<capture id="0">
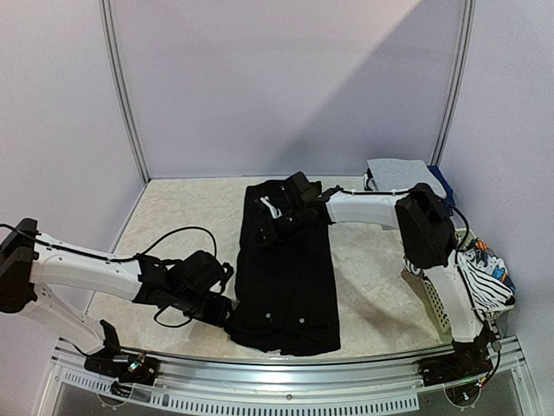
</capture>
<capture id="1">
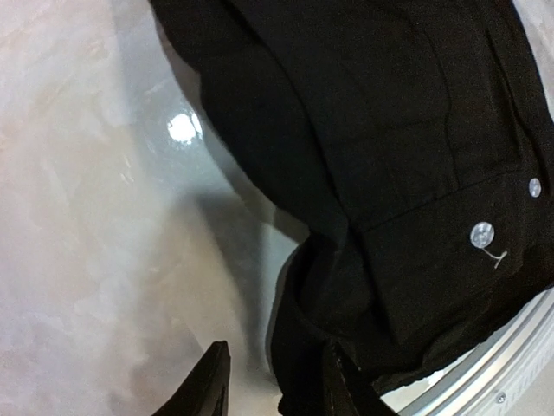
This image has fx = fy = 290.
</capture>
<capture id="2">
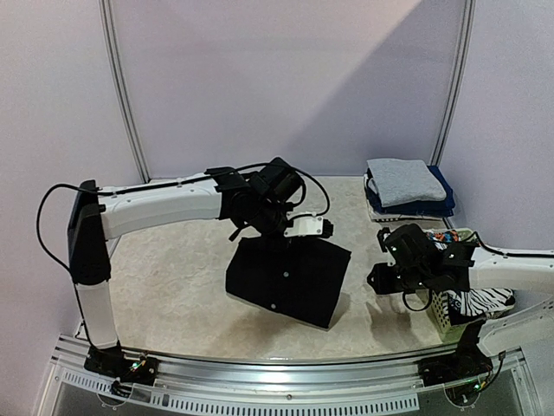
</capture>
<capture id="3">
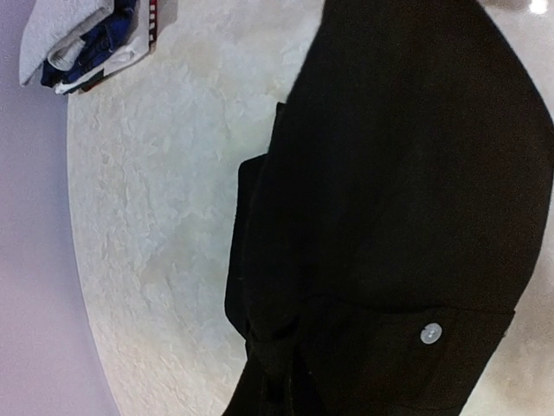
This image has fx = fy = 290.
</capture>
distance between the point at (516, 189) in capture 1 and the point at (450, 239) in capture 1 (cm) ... 5.3
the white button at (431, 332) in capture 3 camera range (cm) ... 17.3
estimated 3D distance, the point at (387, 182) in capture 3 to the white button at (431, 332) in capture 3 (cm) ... 11.0
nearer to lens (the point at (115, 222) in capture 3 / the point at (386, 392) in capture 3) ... point at (386, 392) in capture 3
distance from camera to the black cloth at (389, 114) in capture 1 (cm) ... 10.6
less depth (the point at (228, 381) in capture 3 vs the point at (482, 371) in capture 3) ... point at (228, 381) in capture 3
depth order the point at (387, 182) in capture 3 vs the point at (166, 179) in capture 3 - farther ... point at (166, 179) in capture 3
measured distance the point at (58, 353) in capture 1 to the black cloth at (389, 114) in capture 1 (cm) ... 16.6
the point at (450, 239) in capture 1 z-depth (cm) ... 11.1
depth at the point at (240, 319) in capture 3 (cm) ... 26.8
